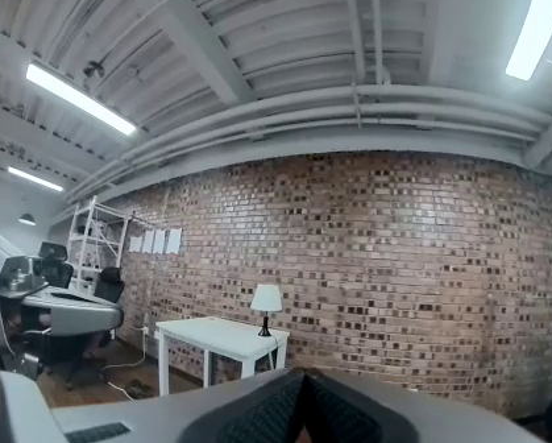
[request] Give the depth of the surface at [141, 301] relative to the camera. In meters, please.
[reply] 2.141 m
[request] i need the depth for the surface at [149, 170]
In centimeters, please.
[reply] 287.1 cm
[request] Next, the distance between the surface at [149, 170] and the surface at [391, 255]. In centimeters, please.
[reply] 333.7 cm
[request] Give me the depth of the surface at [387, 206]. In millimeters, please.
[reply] 1393 mm
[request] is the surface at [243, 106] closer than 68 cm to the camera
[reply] no
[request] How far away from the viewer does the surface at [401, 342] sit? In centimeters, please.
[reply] 102.6 cm
